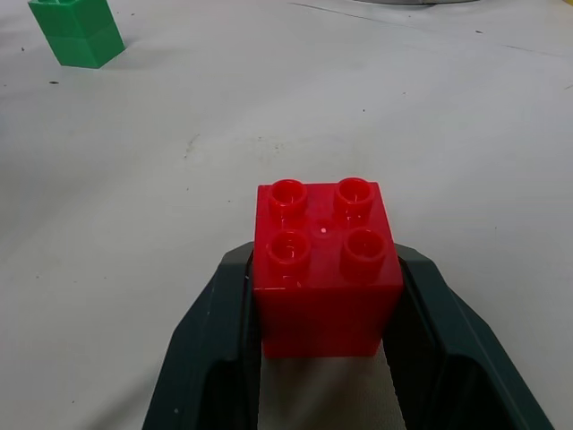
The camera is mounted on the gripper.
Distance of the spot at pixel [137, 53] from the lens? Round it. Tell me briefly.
0.25 m or so.
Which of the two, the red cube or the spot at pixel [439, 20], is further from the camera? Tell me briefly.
Farther: the spot at pixel [439, 20]
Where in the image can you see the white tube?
I don't see a white tube.
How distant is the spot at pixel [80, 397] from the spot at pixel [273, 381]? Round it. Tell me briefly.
Close to 0.05 m.
